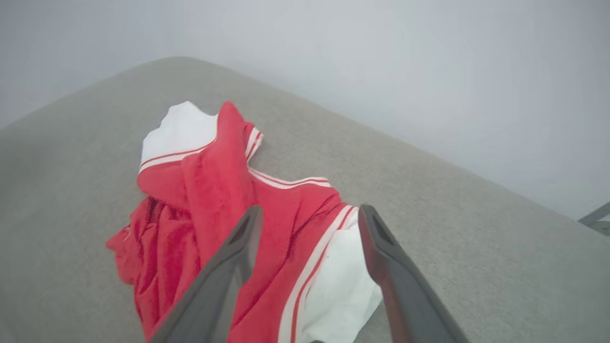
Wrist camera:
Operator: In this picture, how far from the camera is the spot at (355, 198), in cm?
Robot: I'd estimate 29.4 cm.
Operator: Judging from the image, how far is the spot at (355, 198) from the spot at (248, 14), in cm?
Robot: I get 52.1 cm.
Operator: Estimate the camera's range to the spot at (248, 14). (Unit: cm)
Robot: Maybe 55.4 cm.
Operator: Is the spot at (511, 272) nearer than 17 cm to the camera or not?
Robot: no
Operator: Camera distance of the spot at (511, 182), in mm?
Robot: Estimated at 484 mm.
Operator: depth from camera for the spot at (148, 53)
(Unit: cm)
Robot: It's roughly 80.0 cm from the lens.
